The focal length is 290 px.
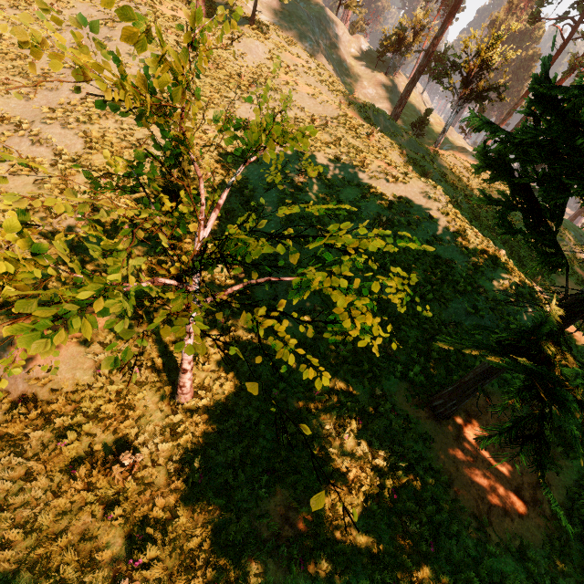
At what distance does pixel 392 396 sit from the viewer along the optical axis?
331 inches

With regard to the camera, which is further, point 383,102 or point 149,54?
point 383,102

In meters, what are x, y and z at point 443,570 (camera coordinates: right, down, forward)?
(3.09, 5.66, 5.93)

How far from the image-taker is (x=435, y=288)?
11594 mm

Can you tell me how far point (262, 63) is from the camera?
21.0m

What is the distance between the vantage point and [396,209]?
13.9 meters

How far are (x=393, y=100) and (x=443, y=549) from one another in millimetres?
44449

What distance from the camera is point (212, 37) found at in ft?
61.1

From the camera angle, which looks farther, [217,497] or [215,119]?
[217,497]

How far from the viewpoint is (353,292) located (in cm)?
507

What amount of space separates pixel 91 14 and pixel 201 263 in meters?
25.0

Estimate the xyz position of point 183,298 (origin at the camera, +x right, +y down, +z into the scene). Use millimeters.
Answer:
(-1575, 100, 4254)

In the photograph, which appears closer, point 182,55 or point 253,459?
point 182,55

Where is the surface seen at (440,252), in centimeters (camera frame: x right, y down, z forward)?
(671, -180, 1322)

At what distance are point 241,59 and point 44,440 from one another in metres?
23.7

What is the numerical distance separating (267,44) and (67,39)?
13.2m

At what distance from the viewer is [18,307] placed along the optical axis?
2.29 m

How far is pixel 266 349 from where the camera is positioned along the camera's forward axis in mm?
8859

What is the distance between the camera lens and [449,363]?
9711 millimetres

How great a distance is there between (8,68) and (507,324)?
2552 cm

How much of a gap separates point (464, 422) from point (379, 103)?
39.3 m

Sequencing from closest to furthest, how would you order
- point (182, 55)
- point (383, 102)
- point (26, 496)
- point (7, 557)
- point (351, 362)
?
point (182, 55) < point (7, 557) < point (26, 496) < point (351, 362) < point (383, 102)

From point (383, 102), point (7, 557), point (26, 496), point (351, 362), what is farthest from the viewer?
point (383, 102)
